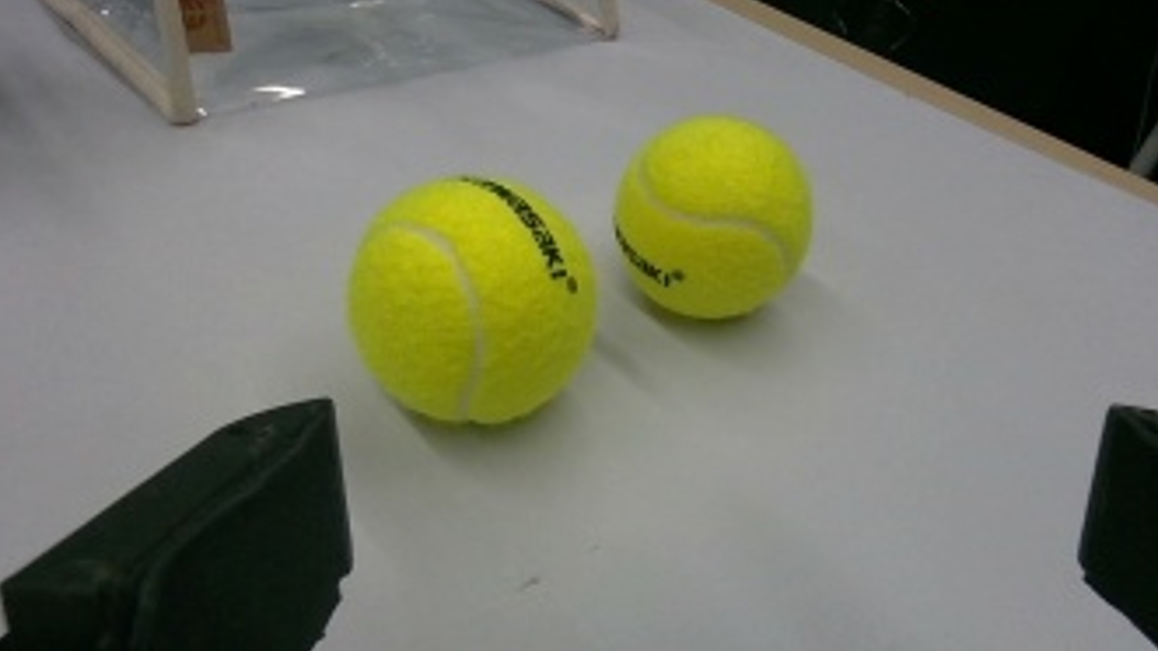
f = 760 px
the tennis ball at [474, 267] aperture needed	6.0 centimetres
